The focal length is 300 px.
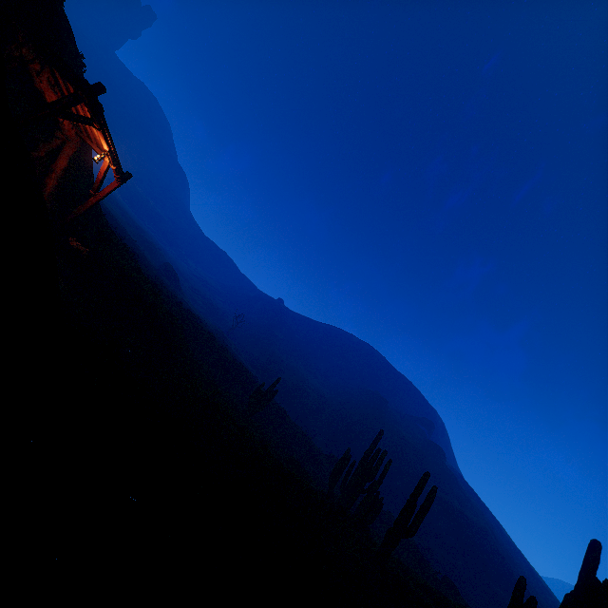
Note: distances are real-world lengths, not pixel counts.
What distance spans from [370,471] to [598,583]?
39.1 ft

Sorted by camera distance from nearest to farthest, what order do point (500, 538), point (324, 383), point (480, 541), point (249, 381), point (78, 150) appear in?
point (78, 150), point (249, 381), point (480, 541), point (500, 538), point (324, 383)

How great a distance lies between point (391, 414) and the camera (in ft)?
219

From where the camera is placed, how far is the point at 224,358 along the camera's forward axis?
104ft

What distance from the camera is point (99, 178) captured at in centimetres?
1233

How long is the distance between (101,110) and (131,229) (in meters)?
60.1

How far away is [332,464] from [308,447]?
4248mm

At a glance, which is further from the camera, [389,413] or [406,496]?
[389,413]

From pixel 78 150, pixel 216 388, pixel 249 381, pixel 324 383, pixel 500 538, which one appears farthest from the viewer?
pixel 324 383

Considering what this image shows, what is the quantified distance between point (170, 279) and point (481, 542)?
63.7 metres

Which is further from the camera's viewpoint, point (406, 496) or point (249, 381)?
point (406, 496)

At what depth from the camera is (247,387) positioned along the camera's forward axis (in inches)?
1266

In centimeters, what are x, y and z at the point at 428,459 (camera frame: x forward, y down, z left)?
(5606, 2864, -2304)

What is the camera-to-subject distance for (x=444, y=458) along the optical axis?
61219 mm

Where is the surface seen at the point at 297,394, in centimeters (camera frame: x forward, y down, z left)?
(5731, 1710, 116)

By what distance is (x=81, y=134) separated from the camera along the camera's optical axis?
40.8ft

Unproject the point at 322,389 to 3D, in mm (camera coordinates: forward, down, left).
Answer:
(68438, 19141, -4170)

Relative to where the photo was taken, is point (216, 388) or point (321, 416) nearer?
point (216, 388)

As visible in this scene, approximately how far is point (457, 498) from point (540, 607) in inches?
566

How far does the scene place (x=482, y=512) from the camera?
172 ft

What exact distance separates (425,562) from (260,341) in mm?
52534

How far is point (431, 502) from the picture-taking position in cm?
1109

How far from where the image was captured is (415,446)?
5750cm
